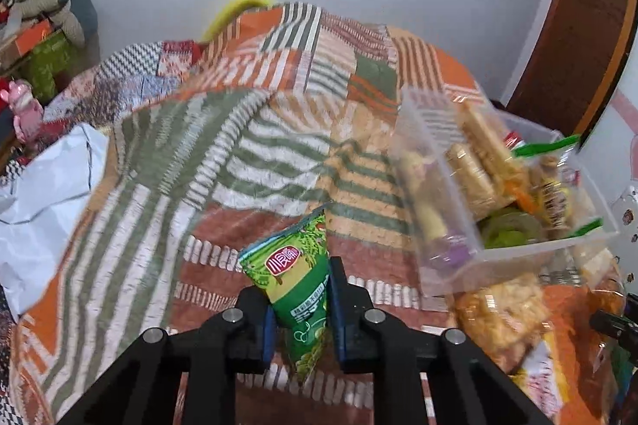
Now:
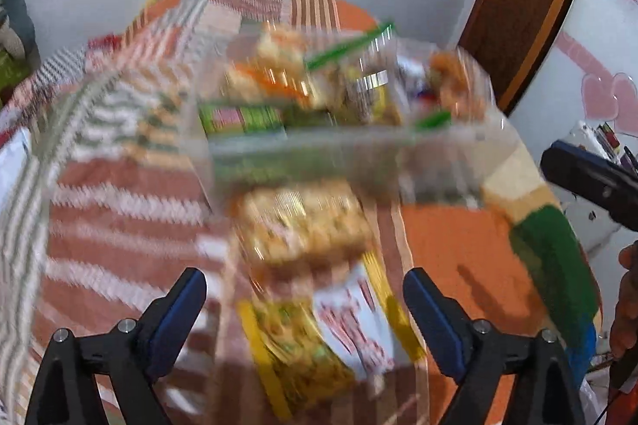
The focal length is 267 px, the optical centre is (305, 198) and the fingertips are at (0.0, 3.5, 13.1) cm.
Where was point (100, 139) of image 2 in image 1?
[259, 185]
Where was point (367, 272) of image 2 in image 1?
[551, 346]
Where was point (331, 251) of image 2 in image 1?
[531, 332]
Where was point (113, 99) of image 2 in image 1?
[265, 132]
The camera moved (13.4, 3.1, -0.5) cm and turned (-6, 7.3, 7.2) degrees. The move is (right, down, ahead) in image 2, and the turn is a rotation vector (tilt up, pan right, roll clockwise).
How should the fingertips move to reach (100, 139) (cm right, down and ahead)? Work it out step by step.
In image 1: (259, 185)
Lens distortion: too large to triangulate
Depth ≈ 19.2 cm
Right of the camera ≈ -19.3 cm
Down from the camera ≈ -5.5 cm
From the fingertips = (right, down, depth) − fingertips = (-19.3, -5.5, 19.2) − (0.0, 3.5, 13.1) = (-19.3, -9.0, 6.1) cm
If I closed now, would that point be between the fingertips? no
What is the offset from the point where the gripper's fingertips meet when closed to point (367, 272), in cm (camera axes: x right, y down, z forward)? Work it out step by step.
In image 1: (551, 346)
Lens distortion: too large to triangulate
Depth ≈ 13.4 cm
Right of the camera ≈ 3.2 cm
Down from the camera ≈ 3.9 cm
From the fingertips = (right, down, depth) − fingertips = (3.2, 3.9, 13.4) − (0.0, 3.5, 13.1) = (3.2, 0.4, 0.3) cm
If I closed now, would that point be between the fingertips? maybe
